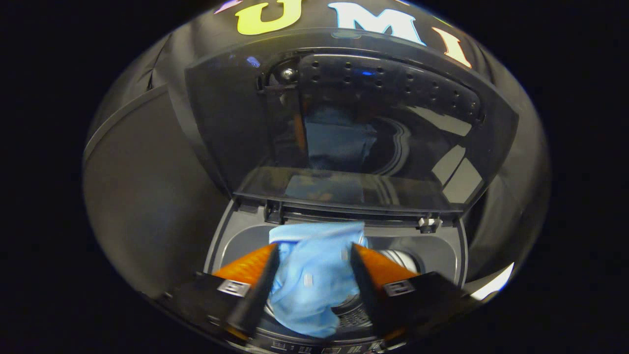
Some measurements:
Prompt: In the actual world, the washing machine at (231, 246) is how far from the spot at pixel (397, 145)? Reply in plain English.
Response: distance from the washing machine at (231, 246) to the spot at pixel (397, 145) is roughly 25.0 centimeters

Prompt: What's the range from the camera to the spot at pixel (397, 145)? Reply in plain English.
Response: The distance between the lens and the spot at pixel (397, 145) is 13.1 centimeters.

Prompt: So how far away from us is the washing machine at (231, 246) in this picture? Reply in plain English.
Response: The washing machine at (231, 246) has a depth from the camera of 18.9 centimeters.

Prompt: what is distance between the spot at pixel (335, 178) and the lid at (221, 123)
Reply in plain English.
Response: As the crow flies, the spot at pixel (335, 178) to the lid at (221, 123) is 14.5 centimeters.

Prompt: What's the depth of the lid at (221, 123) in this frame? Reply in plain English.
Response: The camera's distance to the lid at (221, 123) comes out to 13.6 centimeters.

